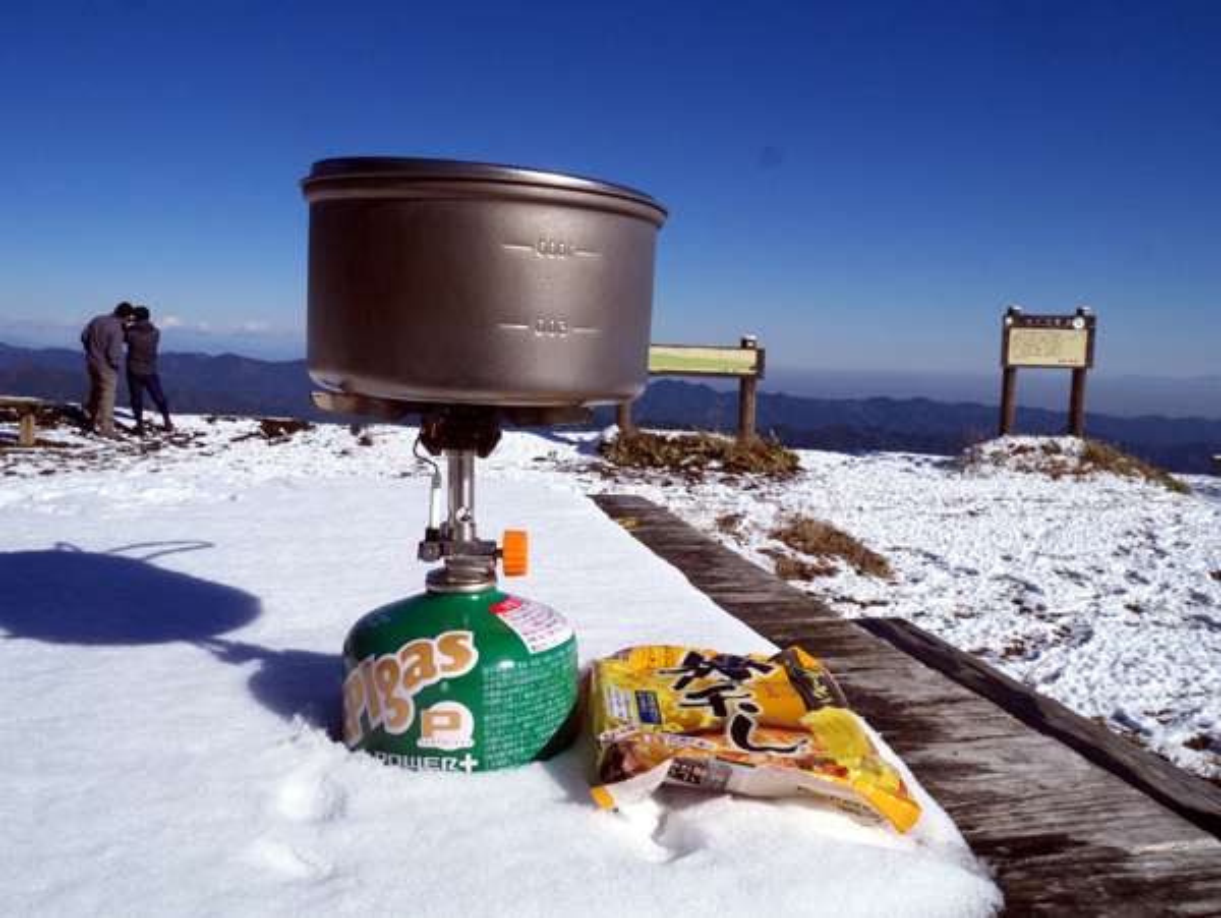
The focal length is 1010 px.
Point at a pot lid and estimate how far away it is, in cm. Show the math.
Position in the image: (460, 174)
Edge pixels: (314, 165), (664, 210)
Size in the image = sqrt((664 - 314)**2 + (210 - 165)**2) = 353 px
True size ~ 13.8 cm
Depth = focal length * true size / size in the image = 1010 * 13.8 / 353 = 39.5 cm
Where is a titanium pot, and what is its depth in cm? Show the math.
Position in the image: (477, 281)
Edge pixels: (310, 261), (652, 302)
Size in the image = sqrt((652 - 310)**2 + (302 - 261)**2) = 344 px
True size ~ 13.7 cm
Depth = focal length * true size / size in the image = 1010 * 13.7 / 344 = 40.2 cm
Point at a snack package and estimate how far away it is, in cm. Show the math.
Position in the image: (735, 729)
Edge pixels: (593, 701), (898, 774)
Size in the image = sqrt((898 - 593)**2 + (774 - 701)**2) = 314 px
True size ~ 13.8 cm
Depth = focal length * true size / size in the image = 1010 * 13.8 / 314 = 44.4 cm
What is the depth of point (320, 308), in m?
0.421
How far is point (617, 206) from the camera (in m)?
0.414
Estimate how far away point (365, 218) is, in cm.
40.4
